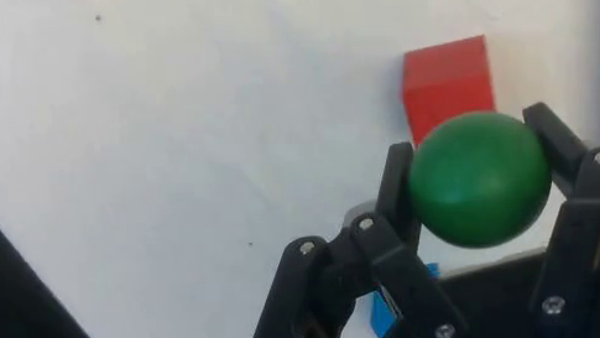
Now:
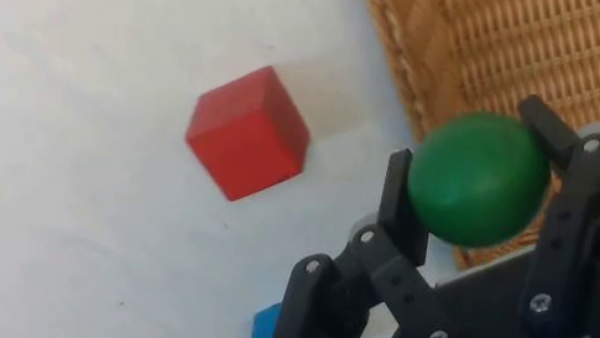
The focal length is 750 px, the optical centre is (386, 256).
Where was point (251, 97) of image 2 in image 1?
[473, 62]
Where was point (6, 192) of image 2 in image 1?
[179, 111]
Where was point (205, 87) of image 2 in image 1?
[416, 44]
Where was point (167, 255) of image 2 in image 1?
[313, 204]
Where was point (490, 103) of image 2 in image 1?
out of view
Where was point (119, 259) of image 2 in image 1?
[264, 199]
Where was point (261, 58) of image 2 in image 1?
[479, 27]
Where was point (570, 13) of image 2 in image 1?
out of view
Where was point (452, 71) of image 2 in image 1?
out of view
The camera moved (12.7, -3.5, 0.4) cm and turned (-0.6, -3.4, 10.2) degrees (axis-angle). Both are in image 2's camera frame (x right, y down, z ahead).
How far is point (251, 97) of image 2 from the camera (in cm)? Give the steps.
Match in image 1: (473, 62)
Lens distortion: small
With the camera's turn undone = (473, 62) rotated by (0.6, 3.4, -10.2) degrees = (482, 36)
Shift in x = 482 - 251 = 231 px
Pixels from centre = 482 - 386 = 96 px
Depth = (focal length × move right - pixels from centre × move ahead) / shift = (750 × 12.7 - 96 × 0.4) / 231 = (9525 - 38.4) / 231 = 9486.6 / 231 = 41.1 cm
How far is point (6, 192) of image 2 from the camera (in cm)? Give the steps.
Match in image 1: (179, 111)
Lens distortion: small
With the camera's turn undone = (179, 111) rotated by (0.6, 3.4, -10.2) degrees = (203, 140)
Shift in x = 203 - 6 = 197 px
Pixels from centre = 203 - 386 = -183 px
Depth = (focal length × move right - pixels from centre × move ahead) / shift = (750 × 12.7 - (-183) × 0.4) / 197 = (9525 - (-73.2)) / 197 = 9598.2 / 197 = 48.7 cm
